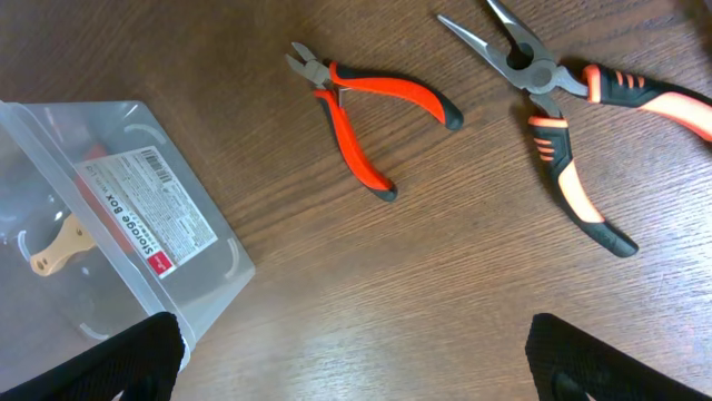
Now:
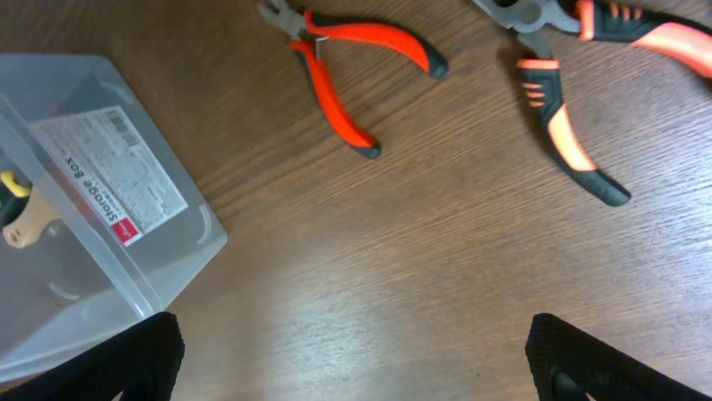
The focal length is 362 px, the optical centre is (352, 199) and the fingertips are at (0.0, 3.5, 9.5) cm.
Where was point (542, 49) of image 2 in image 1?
[552, 108]
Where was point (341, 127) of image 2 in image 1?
[359, 169]
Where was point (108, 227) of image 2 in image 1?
[144, 260]
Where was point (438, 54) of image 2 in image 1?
[454, 107]
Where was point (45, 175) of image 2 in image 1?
[86, 209]
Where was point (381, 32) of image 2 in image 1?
[400, 86]
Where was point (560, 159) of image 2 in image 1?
[568, 210]
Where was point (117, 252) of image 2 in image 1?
[152, 283]
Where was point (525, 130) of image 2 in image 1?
[535, 181]
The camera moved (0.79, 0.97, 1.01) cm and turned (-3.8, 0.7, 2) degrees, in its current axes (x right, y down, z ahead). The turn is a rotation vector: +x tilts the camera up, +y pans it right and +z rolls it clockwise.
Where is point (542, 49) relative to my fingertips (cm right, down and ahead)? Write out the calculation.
In image 1: (552, 108)
Lens distortion: small
With the camera's turn undone = (552, 108) rotated by (3.8, -0.7, -2) degrees = (546, 76)
Disparity in y = 76 - 49 = 27 px
Pixels from centre = 76 - 199 = -123 px
Depth = (focal length * move down - pixels from centre * move ahead) / disparity = (362 * 0.97 - (-123) * 1.01) / 27 = (351.14 - (-124.23)) / 27 = 475.37 / 27 = 17.6 cm
Right of the camera = (x - centre x) * depth / focal length = (542 - 352) * 17.6 / 362 = 9.2 cm
Down from the camera = (y - centre y) * depth / focal length = (49 - 199) * 17.6 / 362 = -7.3 cm
From the fingertips = (right, down, depth) - fingertips = (9.2, -7.3, 17.6) - (0.0, 3.5, 9.5) = (9.2, -10.8, 8.1) cm
If I closed now, would that point be between the fingertips? no
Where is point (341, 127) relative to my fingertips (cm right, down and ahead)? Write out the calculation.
In image 1: (359, 169)
Lens distortion: small
With the camera's turn undone = (359, 169) rotated by (3.8, -0.7, -2) degrees = (353, 145)
Disparity in y = 145 - 127 = 18 px
Pixels from centre = 145 - 199 = -54 px
Depth = (focal length * move down - pixels from centre * move ahead) / disparity = (362 * 0.97 - (-54) * 1.01) / 18 = (351.14 - (-54.54)) / 18 = 405.68 / 18 = 22.5 cm
Right of the camera = (x - centre x) * depth / focal length = (341 - 352) * 22.5 / 362 = -0.7 cm
Down from the camera = (y - centre y) * depth / focal length = (127 - 199) * 22.5 / 362 = -4.5 cm
From the fingertips = (right, down, depth) - fingertips = (-0.7, -4.5, 22.5) - (0.0, 3.5, 9.5) = (-0.7, -8.0, 13.0) cm
If I closed now, would that point be between the fingertips? no
